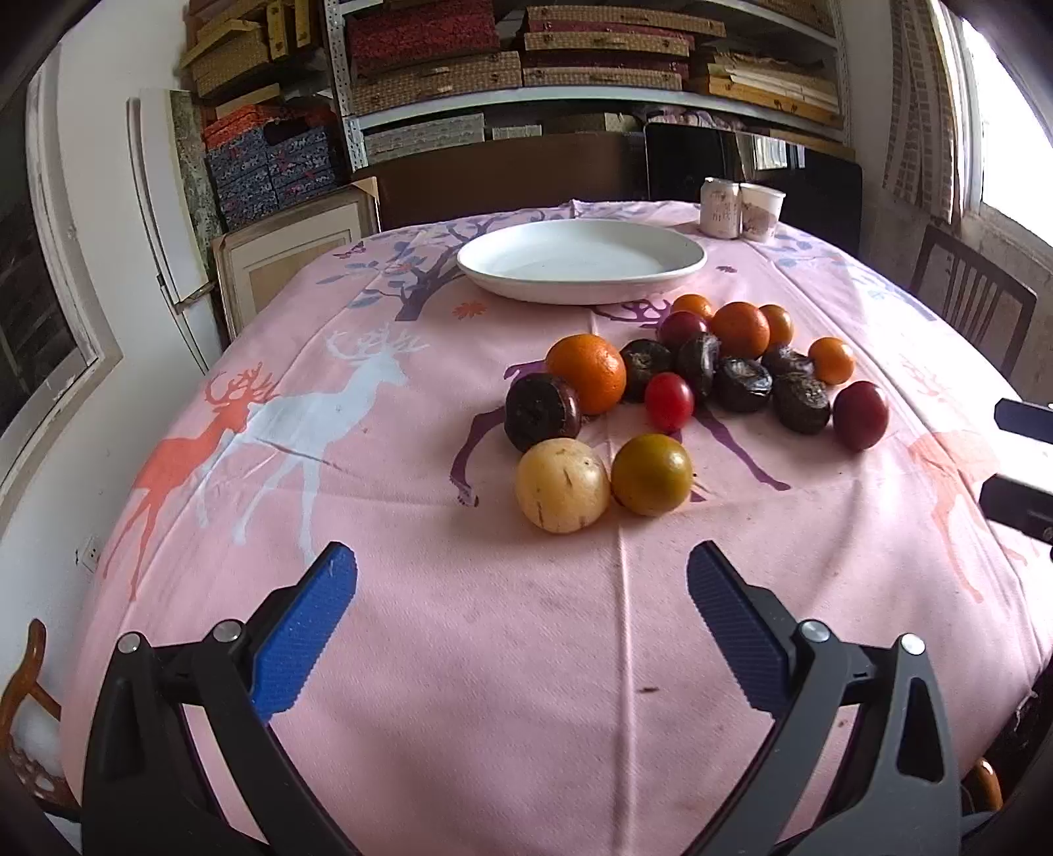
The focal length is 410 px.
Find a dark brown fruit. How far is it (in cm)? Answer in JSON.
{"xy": [543, 408], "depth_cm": 19.7}
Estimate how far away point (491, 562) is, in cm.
16.7
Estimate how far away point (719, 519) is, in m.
0.168
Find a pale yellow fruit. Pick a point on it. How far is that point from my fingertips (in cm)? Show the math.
Where the fingertips would meet: at (520, 539), depth ≈ 13.1 cm
Pale yellow fruit: at (561, 479), depth ≈ 16.1 cm
Ahead = object depth − fingertip depth = 16.1 − 13.1 = 3.0 cm
Right of the fingertips ≈ 1.6 cm
Down from the fingertips ≈ -1.6 cm
Straight-line distance = √(ahead² + right² + down²) = √(3.0² + 1.6² + (-1.6)²) = 3.8 cm
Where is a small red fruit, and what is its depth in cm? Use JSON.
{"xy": [667, 396], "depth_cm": 20.7}
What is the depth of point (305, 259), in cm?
110.7
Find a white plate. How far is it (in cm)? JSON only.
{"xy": [576, 263], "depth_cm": 41.4}
